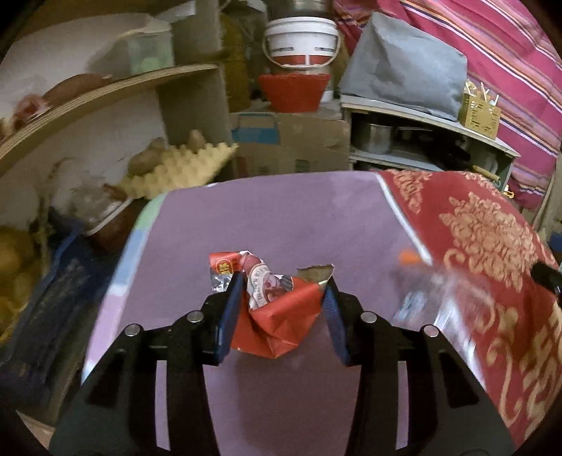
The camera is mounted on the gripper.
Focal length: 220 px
Operator: Find the depth of the spot at pixel column 191, row 58. I need it in centimetres. Roughly is fine.
Robot: 45 cm
Operator: What's the camera depth reading for the bag @ column 411, row 298, in centimetres? Roughly is fine.
Robot: 17 cm
Operator: Say which is nearer to the lens: the purple table cover @ column 281, row 218 or the crumpled red snack wrapper @ column 278, row 319.
Robot: the crumpled red snack wrapper
Operator: Depth ordering question: the spot at pixel column 245, row 151 in front of the spot at pixel column 223, row 294 relative to the camera? True or false?
Robot: false
Operator: Quick check: how far is the crumpled red snack wrapper @ column 278, row 319 from the bag @ column 411, row 298, in centimetres? Roughly is fine.
Robot: 14 cm
Operator: what depth is the spot at pixel column 258, row 193 at
I need it in centimetres. Roughly is fine.
Robot: 30 cm
Operator: Compare the spot at pixel column 264, row 44 with the spot at pixel column 131, row 201: which one is closer to the camera?
Robot: the spot at pixel column 131, row 201
Operator: From this vantage point, how far off is the spot at pixel column 352, row 73, in centimetres? Roughly is fine.
Robot: 67 cm
